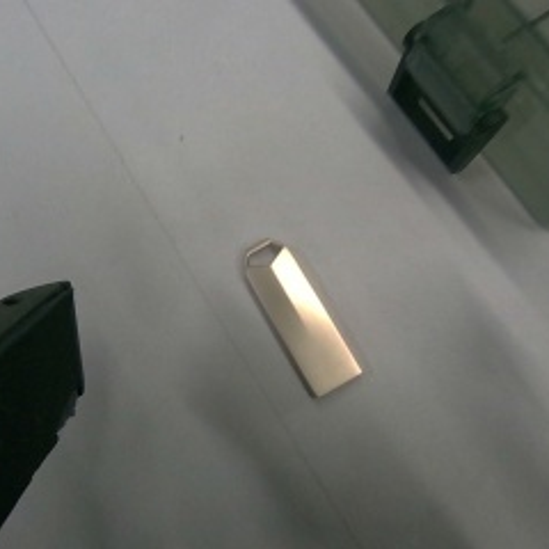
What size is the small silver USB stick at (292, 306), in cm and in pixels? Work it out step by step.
True size ≈ 3.9 cm
Edges: (256, 245), (338, 385)
Size in the image = √((338 - 256)² + (385 - 245)²) = 162 px
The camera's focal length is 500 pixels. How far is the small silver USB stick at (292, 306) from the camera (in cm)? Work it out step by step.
Distance from the camera = focal length × true size / size in the image = 500 × 3.9 / 162 = 12.0 cm
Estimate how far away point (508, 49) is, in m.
0.088
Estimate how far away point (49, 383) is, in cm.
7.9
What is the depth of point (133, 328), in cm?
12.3
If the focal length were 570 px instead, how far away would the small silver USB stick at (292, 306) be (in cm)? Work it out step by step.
Distance from the camera = focal length × true size / size in the image = 570 × 3.9 / 162 = 13.7 cm
